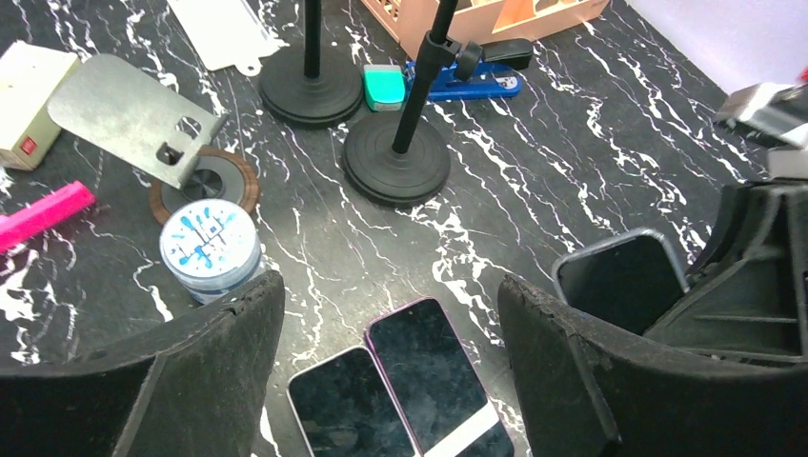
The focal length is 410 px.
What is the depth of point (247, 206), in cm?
37.2
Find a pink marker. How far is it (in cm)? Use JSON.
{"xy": [71, 199], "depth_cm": 33.5}
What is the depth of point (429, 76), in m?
0.322
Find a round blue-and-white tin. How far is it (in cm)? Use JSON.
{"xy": [209, 237], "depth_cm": 28.9}
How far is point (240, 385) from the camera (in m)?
0.108
